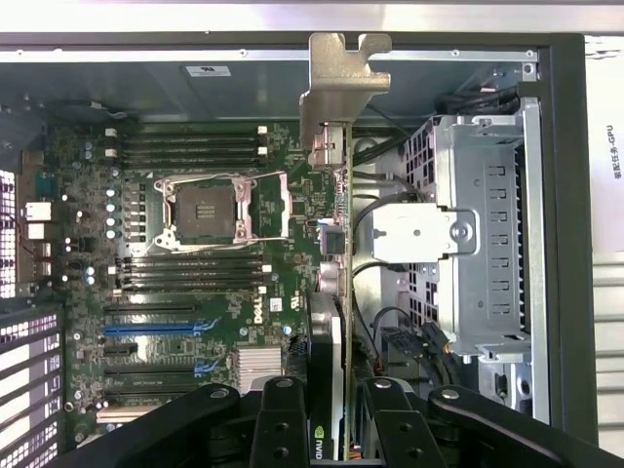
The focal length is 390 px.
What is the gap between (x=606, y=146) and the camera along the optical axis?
16.15 inches

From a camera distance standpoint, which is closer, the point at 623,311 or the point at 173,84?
the point at 173,84

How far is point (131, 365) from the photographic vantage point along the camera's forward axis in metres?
0.380

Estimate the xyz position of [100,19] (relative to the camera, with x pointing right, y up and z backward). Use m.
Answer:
(-0.223, 0.232, -0.402)

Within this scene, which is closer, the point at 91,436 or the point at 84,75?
the point at 84,75

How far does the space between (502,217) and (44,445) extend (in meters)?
0.452

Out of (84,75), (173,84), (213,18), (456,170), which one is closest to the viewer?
(84,75)

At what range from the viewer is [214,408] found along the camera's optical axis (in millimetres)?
92

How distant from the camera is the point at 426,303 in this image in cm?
34.5

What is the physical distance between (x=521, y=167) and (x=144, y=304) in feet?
1.202

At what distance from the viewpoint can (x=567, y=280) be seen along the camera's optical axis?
0.244 meters

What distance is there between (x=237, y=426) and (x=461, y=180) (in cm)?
27.8

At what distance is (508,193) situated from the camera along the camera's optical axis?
315 millimetres

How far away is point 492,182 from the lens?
31.4cm

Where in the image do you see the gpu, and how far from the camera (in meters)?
[336, 108], 0.130 meters

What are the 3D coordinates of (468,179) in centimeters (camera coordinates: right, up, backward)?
(12.9, 4.8, -31.4)

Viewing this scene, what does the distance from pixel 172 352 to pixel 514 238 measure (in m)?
0.334

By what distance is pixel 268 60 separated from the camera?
0.800 feet
